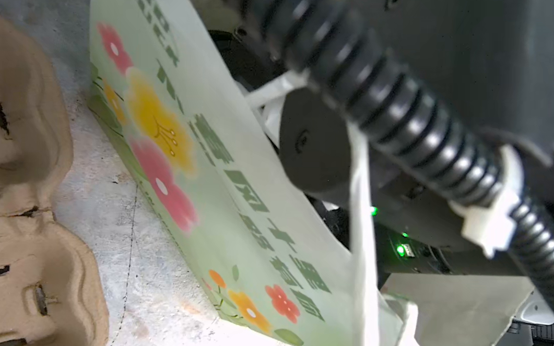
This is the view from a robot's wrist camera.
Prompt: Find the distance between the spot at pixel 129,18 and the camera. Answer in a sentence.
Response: The depth of the spot at pixel 129,18 is 16.7 centimetres.

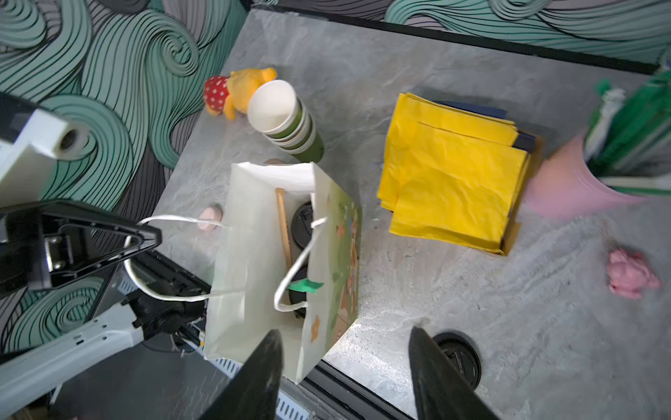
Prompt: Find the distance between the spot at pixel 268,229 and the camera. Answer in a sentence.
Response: The depth of the spot at pixel 268,229 is 37.0 centimetres.

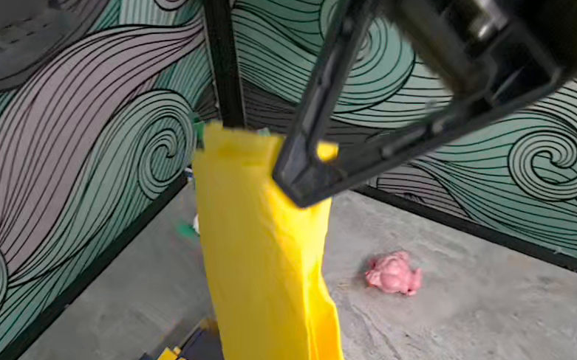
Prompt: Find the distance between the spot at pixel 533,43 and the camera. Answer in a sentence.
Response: The depth of the spot at pixel 533,43 is 13.0 centimetres.

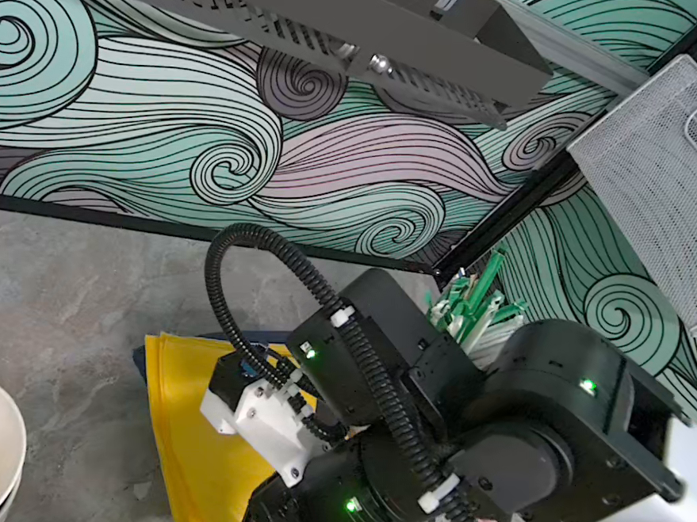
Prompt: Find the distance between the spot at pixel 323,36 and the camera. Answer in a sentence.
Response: The depth of the spot at pixel 323,36 is 41.0 centimetres.

